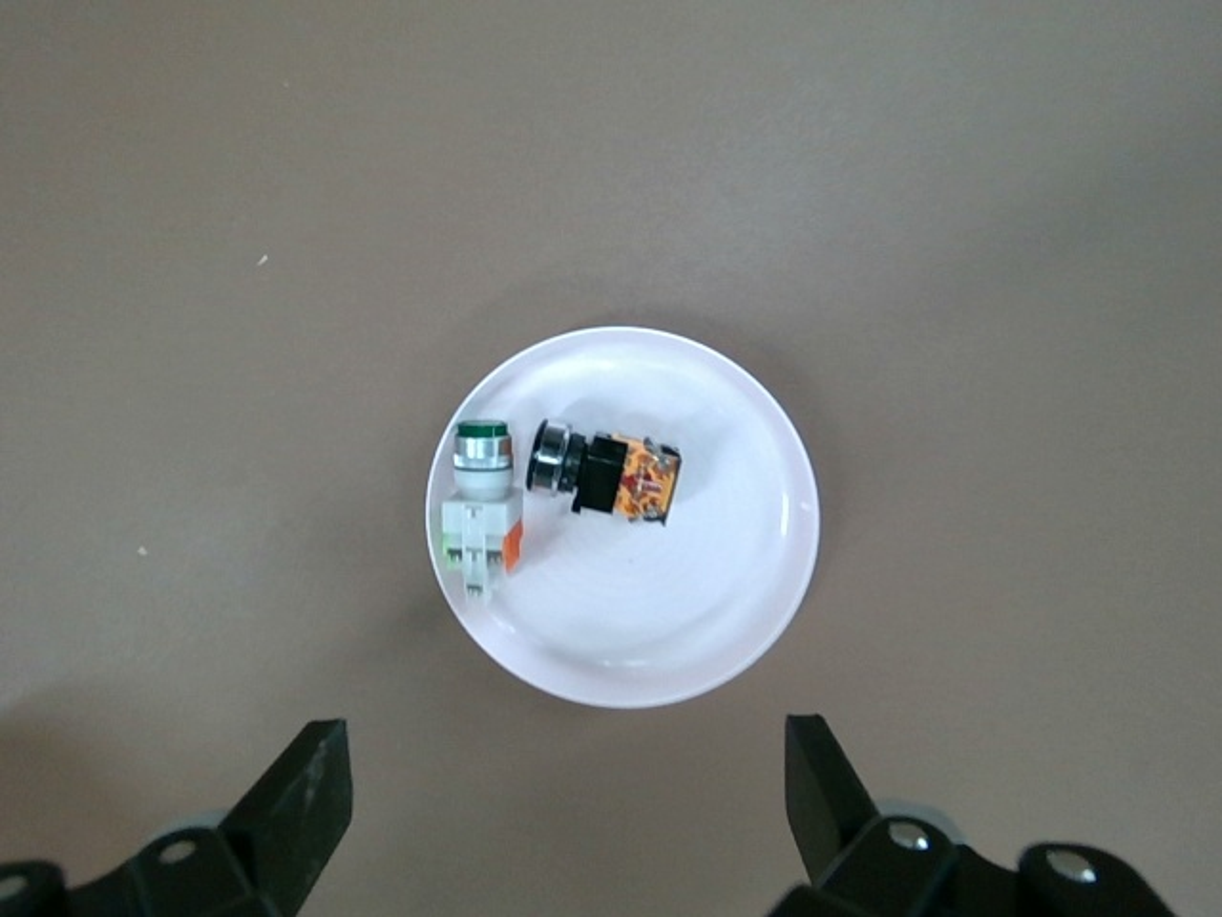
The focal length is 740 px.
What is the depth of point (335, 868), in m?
0.414
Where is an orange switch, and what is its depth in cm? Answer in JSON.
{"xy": [611, 478], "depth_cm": 33.2}
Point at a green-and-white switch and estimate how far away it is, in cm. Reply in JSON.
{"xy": [476, 512], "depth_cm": 33.5}
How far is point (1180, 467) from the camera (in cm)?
34.1
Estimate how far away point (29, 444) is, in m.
0.379
